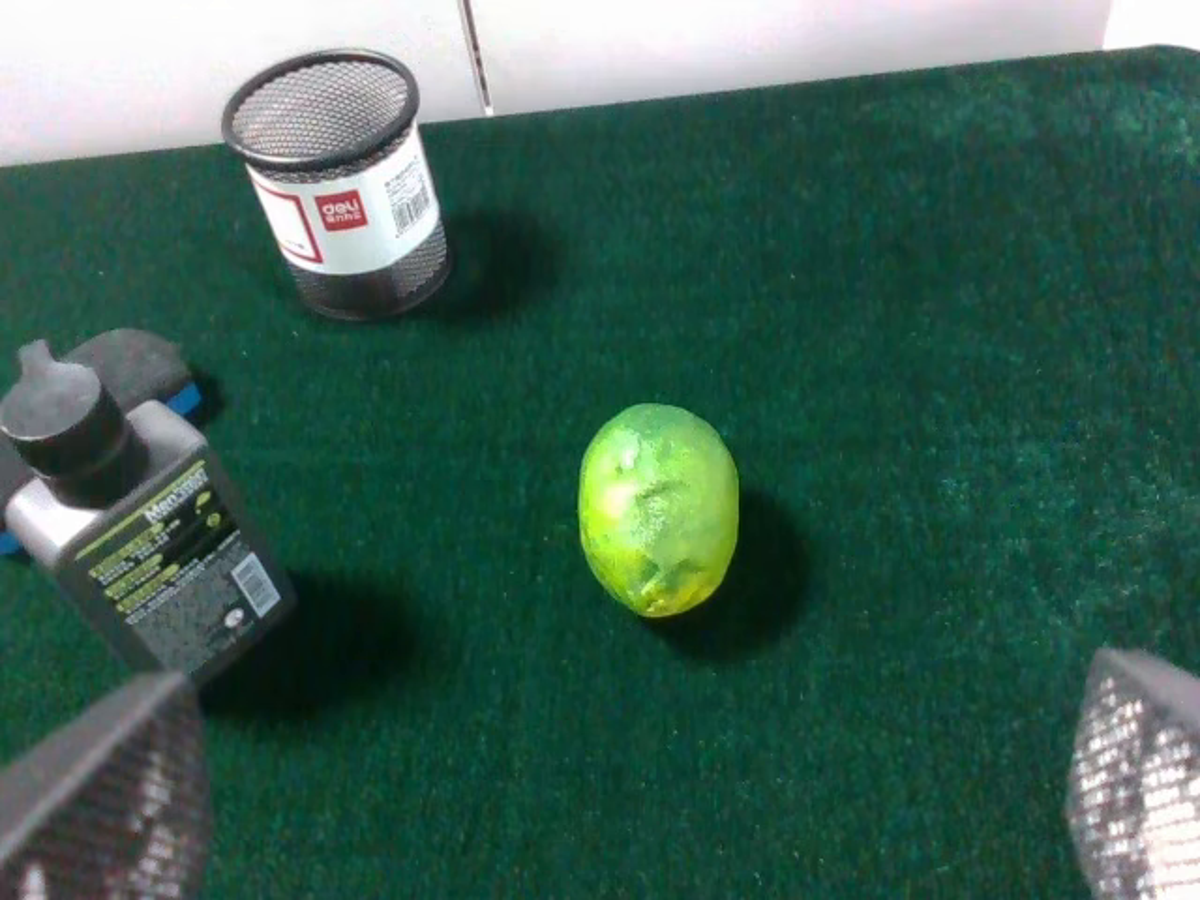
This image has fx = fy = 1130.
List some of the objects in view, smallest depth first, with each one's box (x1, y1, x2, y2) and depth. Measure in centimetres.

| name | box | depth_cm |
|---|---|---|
| black plastic bottle | [0, 341, 296, 686] | 36.9 |
| gray and blue object | [0, 328, 202, 557] | 51.5 |
| black mesh pen holder | [221, 49, 452, 321] | 52.9 |

